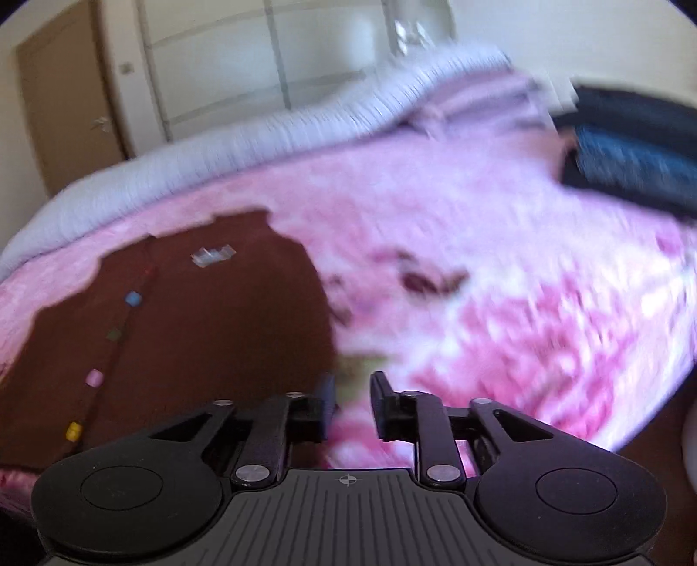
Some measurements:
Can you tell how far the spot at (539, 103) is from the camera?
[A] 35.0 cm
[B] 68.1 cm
B
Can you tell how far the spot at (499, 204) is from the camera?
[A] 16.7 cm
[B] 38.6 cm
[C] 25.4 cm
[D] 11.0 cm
B
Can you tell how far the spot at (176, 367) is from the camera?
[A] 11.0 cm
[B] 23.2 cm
B
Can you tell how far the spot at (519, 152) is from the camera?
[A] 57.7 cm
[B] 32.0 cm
A
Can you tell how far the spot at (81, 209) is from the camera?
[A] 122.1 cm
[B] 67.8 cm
B
